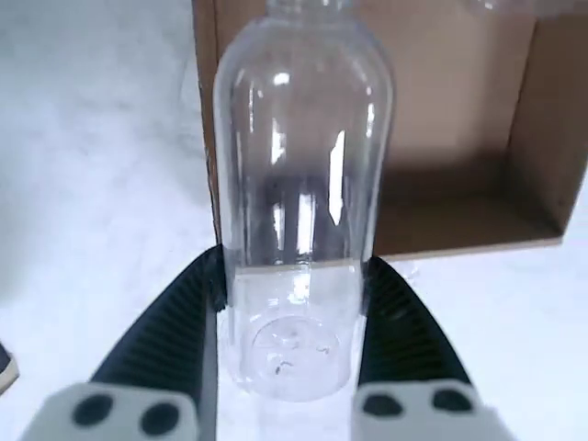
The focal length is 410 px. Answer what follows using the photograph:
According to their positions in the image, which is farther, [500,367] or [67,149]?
[500,367]

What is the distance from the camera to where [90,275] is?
220mm

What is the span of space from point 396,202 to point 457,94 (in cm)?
6.2

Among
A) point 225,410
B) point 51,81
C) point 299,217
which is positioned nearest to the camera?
point 299,217

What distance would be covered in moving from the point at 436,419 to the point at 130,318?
20.2 centimetres

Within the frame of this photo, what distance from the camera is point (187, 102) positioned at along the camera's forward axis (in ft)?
0.635

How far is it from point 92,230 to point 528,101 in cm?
22.8

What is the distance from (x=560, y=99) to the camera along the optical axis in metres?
0.192

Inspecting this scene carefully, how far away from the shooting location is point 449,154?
0.719 feet

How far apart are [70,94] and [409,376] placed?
0.183 meters

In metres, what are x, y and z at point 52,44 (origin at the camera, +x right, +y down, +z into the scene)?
(-0.106, -0.075, 0.177)

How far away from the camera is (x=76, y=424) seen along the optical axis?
68 millimetres

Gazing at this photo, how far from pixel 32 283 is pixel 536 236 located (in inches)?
9.96

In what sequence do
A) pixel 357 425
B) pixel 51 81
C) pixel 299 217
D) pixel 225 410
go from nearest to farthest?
1. pixel 357 425
2. pixel 299 217
3. pixel 51 81
4. pixel 225 410

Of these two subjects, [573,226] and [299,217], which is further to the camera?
[573,226]

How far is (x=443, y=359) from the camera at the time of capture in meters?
0.090

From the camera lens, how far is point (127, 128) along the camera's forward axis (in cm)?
19.4

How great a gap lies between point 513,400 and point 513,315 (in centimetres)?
7.7

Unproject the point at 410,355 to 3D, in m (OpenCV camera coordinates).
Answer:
(0.024, 0.030, 0.092)

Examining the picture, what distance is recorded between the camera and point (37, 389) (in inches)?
9.45

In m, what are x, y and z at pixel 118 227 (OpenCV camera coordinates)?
(-0.094, 0.003, 0.212)

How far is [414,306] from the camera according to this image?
10.9cm

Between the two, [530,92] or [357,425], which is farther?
[530,92]
